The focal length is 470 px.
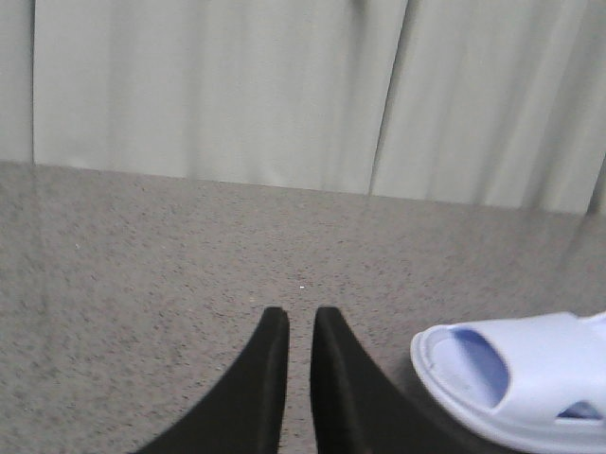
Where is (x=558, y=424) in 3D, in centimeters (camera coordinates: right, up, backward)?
(14.4, -12.2, -26.5)

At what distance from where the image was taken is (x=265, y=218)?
533 millimetres

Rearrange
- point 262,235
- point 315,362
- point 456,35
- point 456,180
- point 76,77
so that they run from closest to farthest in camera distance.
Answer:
1. point 315,362
2. point 262,235
3. point 76,77
4. point 456,35
5. point 456,180

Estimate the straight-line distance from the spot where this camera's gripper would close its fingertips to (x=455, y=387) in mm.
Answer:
204

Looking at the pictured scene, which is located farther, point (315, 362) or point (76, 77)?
point (76, 77)

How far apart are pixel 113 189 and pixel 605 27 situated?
2.299 feet

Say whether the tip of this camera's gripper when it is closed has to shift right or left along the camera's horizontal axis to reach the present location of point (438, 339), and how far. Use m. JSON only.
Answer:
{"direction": "right", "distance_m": 0.092}

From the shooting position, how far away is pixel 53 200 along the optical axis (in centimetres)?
48.5

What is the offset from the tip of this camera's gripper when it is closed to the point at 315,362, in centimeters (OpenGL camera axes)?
(0.3, -0.1, 1.3)

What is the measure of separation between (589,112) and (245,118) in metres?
0.512

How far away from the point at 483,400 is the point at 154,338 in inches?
8.52

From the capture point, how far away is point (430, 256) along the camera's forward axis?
520mm

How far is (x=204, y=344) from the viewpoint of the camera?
1.072 ft

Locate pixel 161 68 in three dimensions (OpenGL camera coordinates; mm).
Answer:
(-166, 163, -548)

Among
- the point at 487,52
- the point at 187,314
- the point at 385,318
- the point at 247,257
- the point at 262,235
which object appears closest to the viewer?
the point at 187,314

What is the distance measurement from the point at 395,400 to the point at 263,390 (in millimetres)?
21

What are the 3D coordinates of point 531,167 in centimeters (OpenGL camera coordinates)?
(34.7, 6.1, -71.6)

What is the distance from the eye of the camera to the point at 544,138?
70.2cm

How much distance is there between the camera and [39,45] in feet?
1.676

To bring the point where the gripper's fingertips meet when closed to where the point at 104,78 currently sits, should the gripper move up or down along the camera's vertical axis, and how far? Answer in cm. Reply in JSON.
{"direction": "up", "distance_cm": 17.9}

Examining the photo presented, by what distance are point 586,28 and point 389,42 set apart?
0.312 meters

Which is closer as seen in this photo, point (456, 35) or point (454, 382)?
point (454, 382)

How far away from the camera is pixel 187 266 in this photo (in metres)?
0.414

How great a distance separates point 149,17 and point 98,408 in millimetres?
415

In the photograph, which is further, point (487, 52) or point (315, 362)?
point (487, 52)

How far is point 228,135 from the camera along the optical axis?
61.8 centimetres

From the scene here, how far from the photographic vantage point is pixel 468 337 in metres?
0.328
